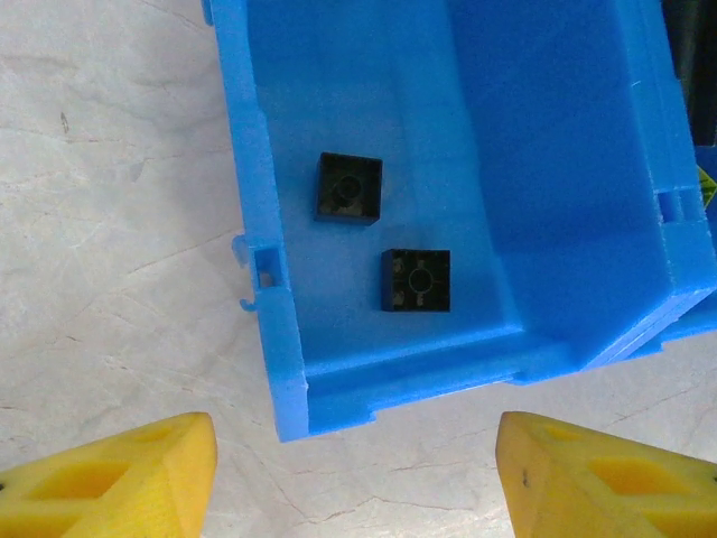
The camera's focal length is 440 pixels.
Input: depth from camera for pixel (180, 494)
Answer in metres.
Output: 0.076m
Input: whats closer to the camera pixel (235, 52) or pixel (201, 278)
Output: pixel (235, 52)
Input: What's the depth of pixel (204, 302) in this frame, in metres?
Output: 0.226m
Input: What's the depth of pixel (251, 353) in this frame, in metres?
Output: 0.229m
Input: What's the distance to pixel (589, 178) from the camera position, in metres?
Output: 0.181m
